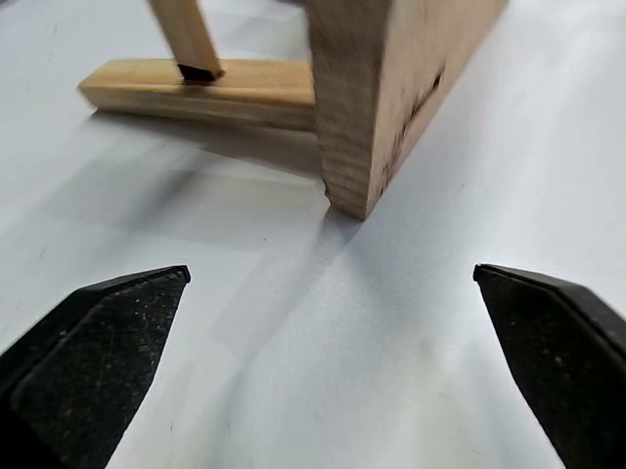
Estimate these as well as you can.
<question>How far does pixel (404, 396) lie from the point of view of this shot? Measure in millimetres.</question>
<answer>about 112 millimetres</answer>
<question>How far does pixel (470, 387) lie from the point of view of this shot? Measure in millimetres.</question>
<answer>about 110 millimetres</answer>
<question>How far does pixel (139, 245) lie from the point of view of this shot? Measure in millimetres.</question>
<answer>about 166 millimetres</answer>
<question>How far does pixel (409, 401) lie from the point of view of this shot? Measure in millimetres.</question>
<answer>about 111 millimetres</answer>
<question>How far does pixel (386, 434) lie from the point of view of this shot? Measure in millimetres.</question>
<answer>about 107 millimetres</answer>
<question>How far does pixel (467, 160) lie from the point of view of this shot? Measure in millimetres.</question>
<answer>about 169 millimetres</answer>
